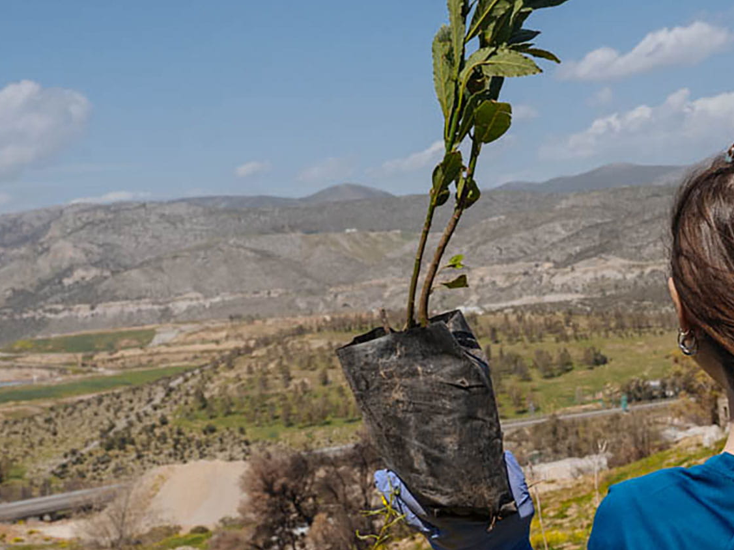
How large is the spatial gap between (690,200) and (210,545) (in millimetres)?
49934

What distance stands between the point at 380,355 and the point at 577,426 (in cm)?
7010

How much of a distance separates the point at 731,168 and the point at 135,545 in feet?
203

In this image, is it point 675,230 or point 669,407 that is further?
point 669,407

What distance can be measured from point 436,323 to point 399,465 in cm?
21

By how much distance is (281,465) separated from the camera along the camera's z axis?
3853 centimetres

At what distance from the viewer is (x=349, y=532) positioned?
34.6 m

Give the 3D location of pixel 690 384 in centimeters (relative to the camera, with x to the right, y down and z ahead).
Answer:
(1620, 546, 4912)

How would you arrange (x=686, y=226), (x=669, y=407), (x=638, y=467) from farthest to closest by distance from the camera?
(x=669, y=407) > (x=638, y=467) > (x=686, y=226)

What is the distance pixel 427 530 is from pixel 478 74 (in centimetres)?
66

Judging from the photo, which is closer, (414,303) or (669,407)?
(414,303)

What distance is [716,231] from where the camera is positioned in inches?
52.7

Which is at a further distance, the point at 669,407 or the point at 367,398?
the point at 669,407

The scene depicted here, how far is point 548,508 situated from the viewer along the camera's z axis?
112 feet

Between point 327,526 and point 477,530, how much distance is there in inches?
1401

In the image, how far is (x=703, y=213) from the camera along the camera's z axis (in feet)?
4.48

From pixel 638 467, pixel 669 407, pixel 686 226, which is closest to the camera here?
pixel 686 226

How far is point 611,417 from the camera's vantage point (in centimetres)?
6772

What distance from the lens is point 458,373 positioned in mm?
1444

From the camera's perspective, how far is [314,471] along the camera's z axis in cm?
3966

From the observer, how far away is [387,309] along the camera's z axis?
5.32ft

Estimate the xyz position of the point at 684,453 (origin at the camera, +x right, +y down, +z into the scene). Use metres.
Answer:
(10.23, 5.79, 31.51)

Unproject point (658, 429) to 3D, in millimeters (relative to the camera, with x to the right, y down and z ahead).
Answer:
(14804, 7916, 50113)
